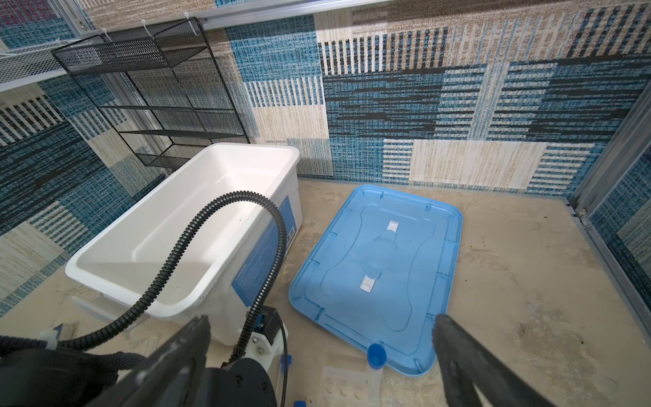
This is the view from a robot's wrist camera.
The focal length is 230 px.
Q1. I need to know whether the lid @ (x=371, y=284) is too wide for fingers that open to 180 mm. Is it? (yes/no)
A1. Yes

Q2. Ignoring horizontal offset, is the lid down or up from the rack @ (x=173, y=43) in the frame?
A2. Down

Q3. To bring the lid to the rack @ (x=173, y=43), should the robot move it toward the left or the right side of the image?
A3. Left

